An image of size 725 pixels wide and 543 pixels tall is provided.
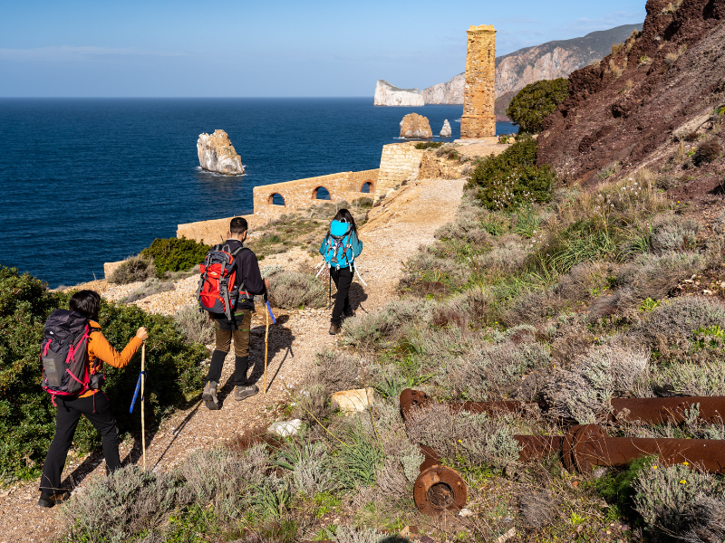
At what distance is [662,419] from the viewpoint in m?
3.04

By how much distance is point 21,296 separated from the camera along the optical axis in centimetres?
489

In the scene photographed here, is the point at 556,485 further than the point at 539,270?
No

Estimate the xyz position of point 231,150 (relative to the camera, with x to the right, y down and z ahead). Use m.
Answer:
(-19.14, -17.68, 68.06)

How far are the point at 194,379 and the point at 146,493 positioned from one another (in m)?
2.07

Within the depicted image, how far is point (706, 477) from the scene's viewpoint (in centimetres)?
243

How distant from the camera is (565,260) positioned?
6.90 m

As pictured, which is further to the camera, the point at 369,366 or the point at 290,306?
the point at 290,306

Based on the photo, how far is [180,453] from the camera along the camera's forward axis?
14.3 ft

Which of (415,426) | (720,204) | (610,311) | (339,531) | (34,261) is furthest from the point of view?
(34,261)

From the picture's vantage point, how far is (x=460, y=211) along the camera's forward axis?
13.6 m

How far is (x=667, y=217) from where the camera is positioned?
6.17m

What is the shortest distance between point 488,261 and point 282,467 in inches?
227

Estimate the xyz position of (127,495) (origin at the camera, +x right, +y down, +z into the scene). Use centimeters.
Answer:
(-165, 157, 327)

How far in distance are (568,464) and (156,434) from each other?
380cm

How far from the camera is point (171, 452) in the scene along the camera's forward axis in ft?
14.3

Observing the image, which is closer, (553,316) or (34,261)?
(553,316)

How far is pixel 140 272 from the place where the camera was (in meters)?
17.8

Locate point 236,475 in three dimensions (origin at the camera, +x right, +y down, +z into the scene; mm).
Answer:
(-975, 1576, 3592)

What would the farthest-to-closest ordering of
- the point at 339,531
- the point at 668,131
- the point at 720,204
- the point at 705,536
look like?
the point at 668,131 > the point at 720,204 > the point at 339,531 > the point at 705,536

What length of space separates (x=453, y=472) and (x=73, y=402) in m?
2.78

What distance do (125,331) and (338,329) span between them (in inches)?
112

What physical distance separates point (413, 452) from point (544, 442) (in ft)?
3.04
